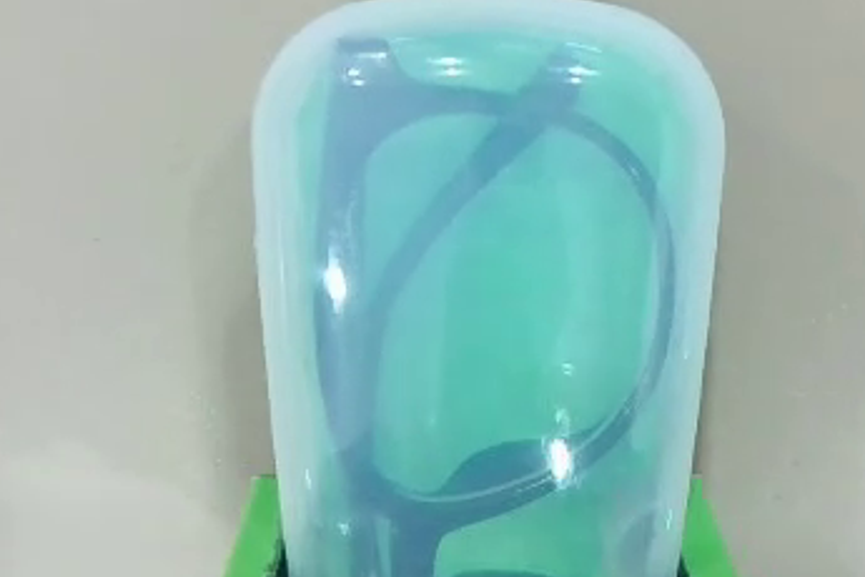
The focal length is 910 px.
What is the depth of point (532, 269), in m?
0.108
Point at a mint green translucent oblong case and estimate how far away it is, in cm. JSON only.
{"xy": [487, 166], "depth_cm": 10.5}
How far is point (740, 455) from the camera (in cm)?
15.4
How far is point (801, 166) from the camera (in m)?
0.140
